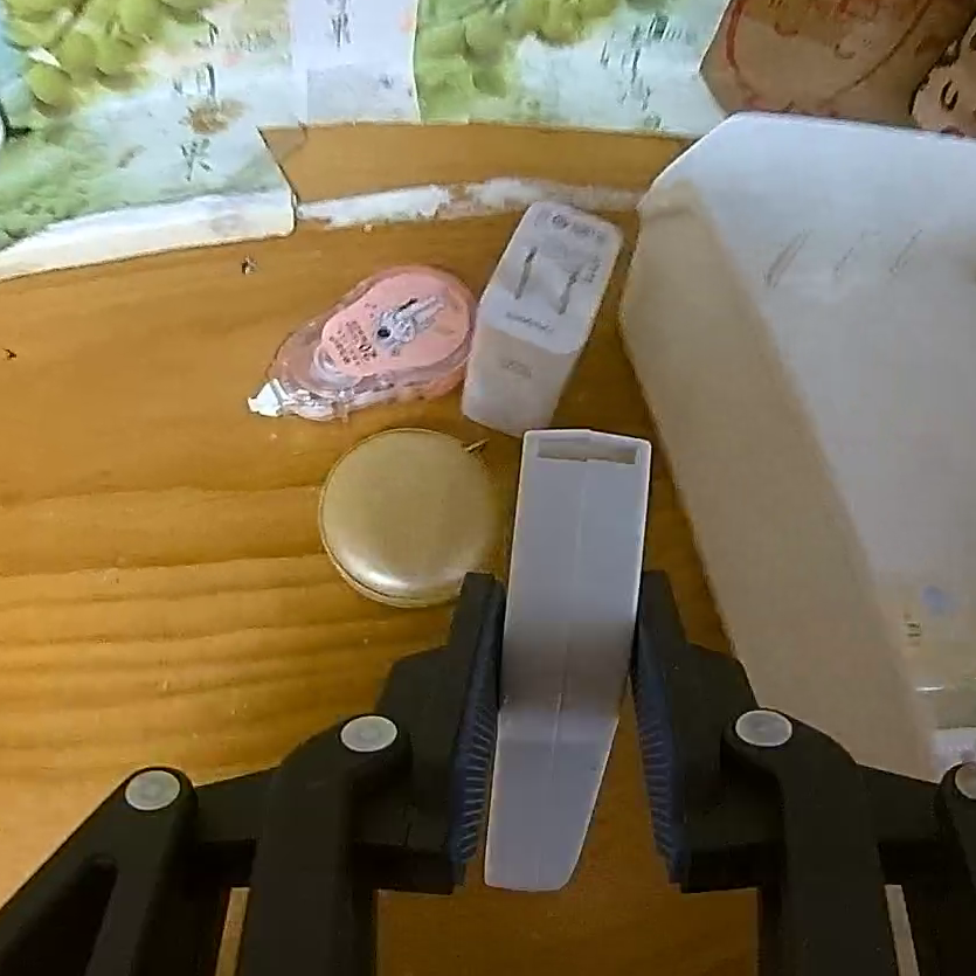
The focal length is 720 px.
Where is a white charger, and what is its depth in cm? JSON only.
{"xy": [538, 320], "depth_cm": 19.8}
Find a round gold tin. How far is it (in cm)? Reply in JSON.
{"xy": [407, 533], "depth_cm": 20.1}
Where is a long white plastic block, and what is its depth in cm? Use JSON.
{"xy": [567, 659], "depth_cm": 10.4}
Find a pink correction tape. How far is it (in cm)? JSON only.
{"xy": [374, 344], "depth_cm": 22.7}
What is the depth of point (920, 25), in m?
0.35
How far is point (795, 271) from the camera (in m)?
0.30
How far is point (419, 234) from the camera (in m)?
0.27
